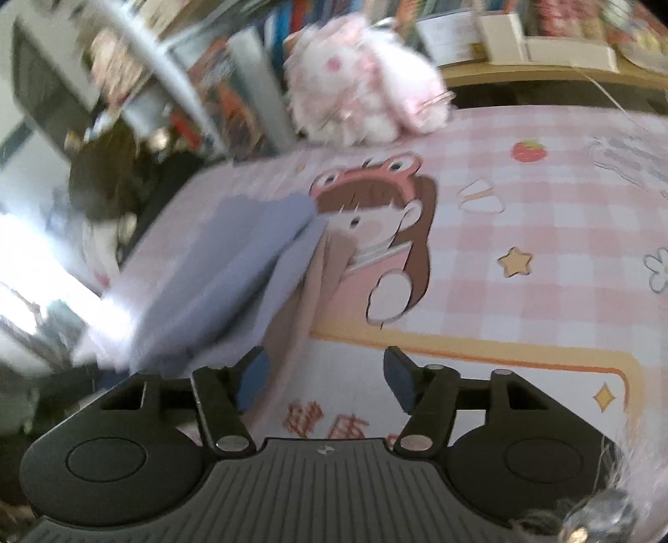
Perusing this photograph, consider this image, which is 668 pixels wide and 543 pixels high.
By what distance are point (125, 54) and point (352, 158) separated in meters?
0.587

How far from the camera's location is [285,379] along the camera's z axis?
8.64 inches

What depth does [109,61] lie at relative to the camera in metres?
0.456

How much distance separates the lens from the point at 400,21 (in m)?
0.320

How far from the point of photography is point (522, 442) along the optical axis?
0.165 feet

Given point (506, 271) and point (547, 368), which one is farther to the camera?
point (506, 271)

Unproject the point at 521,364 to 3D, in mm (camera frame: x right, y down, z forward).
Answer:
(114, 50, 148)

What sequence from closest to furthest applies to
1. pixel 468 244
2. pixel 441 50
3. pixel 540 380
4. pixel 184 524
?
1. pixel 184 524
2. pixel 540 380
3. pixel 468 244
4. pixel 441 50

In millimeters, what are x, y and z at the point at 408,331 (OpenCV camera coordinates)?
(57, 36, 201)

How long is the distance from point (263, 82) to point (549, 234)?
0.464 metres

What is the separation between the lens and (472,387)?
0.076 metres

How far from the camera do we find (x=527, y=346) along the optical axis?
152mm

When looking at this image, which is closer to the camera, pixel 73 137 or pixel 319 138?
pixel 319 138

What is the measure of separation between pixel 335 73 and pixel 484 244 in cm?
25.4

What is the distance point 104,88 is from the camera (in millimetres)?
515

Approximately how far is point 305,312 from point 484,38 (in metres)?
0.399

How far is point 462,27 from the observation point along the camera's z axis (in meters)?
0.280
